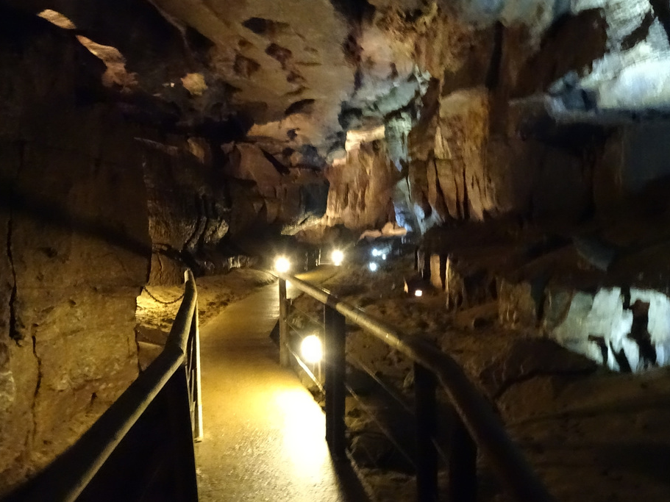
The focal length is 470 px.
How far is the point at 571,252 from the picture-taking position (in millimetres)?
6960

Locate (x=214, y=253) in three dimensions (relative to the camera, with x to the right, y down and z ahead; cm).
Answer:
(-420, 8, 1652)

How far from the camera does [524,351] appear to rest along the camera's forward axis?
241 inches

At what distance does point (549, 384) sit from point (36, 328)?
5045 mm

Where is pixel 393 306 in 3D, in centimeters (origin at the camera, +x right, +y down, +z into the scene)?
(120, 112, 958)

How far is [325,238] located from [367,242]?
305 cm

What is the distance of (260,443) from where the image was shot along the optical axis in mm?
3522

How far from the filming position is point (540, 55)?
785 cm

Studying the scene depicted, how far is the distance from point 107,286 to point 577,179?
7748 mm

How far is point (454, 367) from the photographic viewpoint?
1564mm

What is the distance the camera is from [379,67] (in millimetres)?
11657

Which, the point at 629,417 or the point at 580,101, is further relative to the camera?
the point at 580,101

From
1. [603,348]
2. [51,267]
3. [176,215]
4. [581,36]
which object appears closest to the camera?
[51,267]

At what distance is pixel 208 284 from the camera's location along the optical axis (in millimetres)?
13987

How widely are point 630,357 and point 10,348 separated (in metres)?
6.35

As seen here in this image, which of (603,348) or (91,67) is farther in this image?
(91,67)

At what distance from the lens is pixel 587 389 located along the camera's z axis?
510 cm

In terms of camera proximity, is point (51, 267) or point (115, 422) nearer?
point (115, 422)

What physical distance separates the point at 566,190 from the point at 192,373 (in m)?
7.42

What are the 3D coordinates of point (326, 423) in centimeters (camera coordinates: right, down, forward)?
(-6, 128, 348)

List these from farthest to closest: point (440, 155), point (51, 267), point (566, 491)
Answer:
point (440, 155) → point (51, 267) → point (566, 491)

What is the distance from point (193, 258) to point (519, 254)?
10.8 metres

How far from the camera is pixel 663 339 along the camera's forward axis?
5.43 metres
